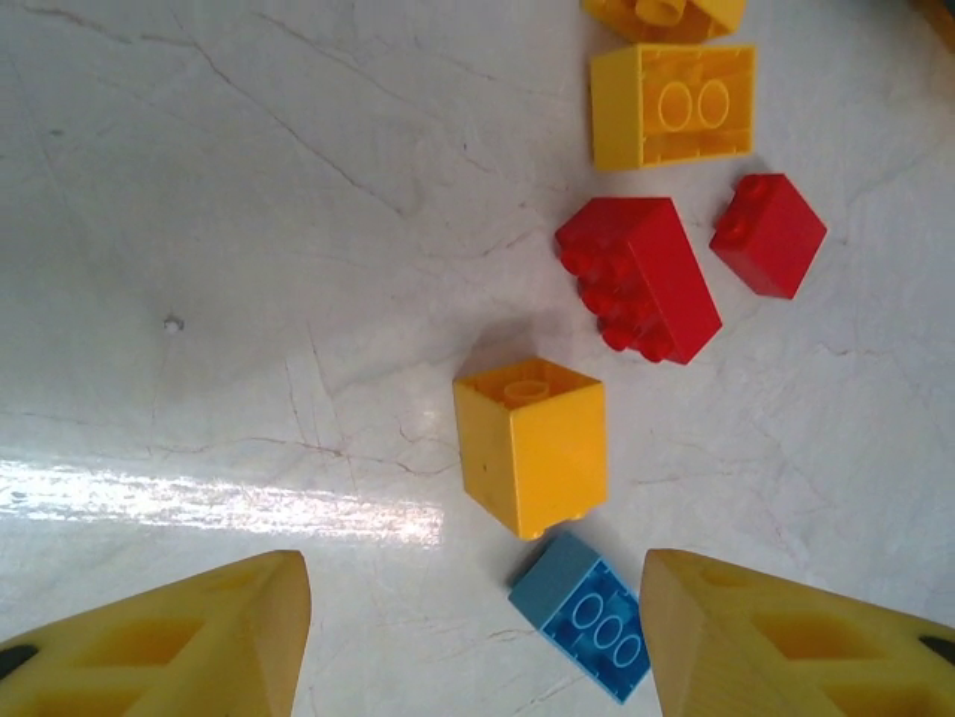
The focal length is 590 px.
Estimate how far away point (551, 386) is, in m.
0.168
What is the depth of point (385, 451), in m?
0.170
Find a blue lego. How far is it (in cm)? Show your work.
Location: (572, 596)
Edge pixels: (563, 650), (622, 583)
Apparent size = √((622 − 563)² + (650 − 583)²) = 89 px
True size ≈ 3.0 cm
Distance from the camera = focal length × true size ÷ apparent size = 590 × 3.0 ÷ 89 = 19.9 cm
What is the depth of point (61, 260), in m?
0.122
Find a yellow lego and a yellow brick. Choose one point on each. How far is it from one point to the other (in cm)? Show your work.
Yellow lego: at (531, 424), depth ≈ 15.3 cm
Yellow brick: at (645, 21), depth ≈ 16.8 cm
Difference in the image plane ≈ 12.0 cm
Depth difference = 16.8 − 15.3 = 1.5 cm
Distance = √(difference in the image plane² + depth difference²) = √(12.0² + 1.5²) = 12.1 cm
